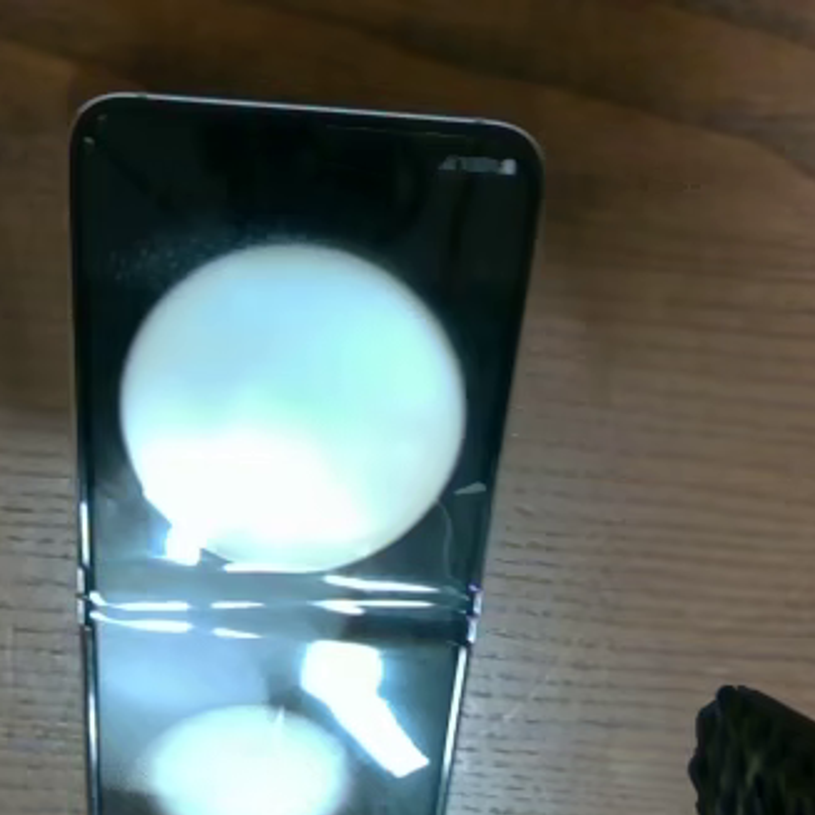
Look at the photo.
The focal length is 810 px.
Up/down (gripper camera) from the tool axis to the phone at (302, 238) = Up
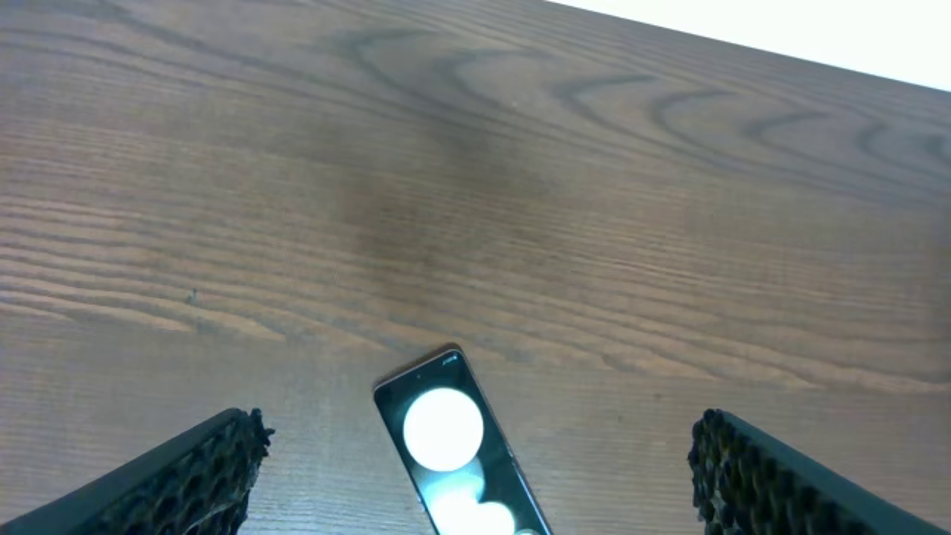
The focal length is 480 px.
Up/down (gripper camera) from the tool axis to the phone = Down
